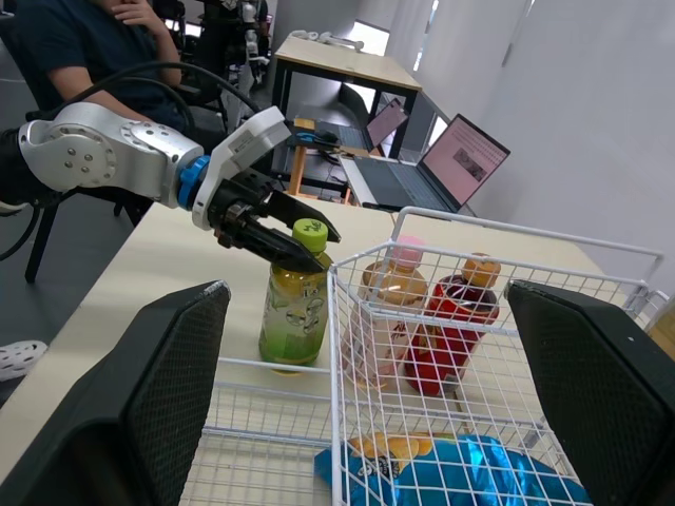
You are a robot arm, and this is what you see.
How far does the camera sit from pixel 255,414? Somewhere near 35.5 cm.
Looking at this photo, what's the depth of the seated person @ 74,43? Around 101.7 cm.
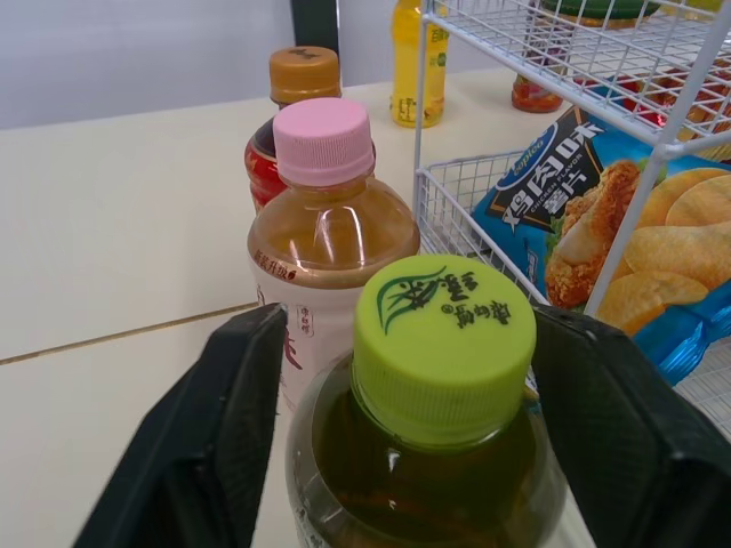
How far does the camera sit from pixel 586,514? Somewhere near 7.7 cm.
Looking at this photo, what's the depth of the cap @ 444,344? Around 6.8 cm.
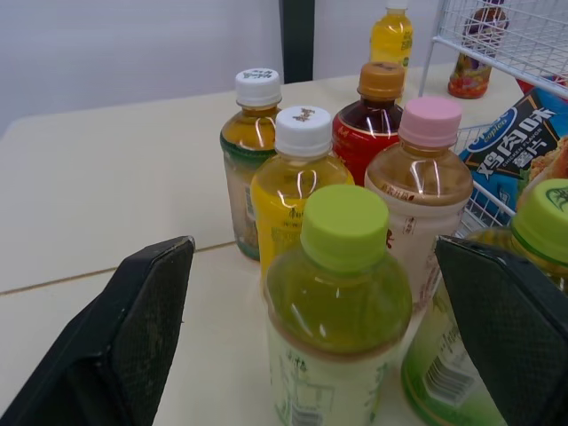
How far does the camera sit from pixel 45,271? Somewhere near 30.2 cm.
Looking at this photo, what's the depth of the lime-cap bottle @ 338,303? Around 12.7 cm.
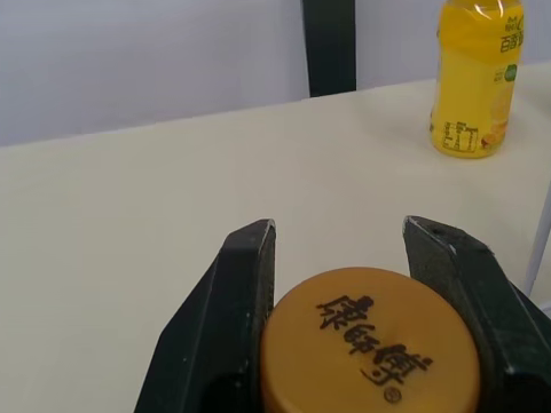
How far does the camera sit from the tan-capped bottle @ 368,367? Somewhere near 6.1 cm.
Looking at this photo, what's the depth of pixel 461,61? Around 32.0 cm.
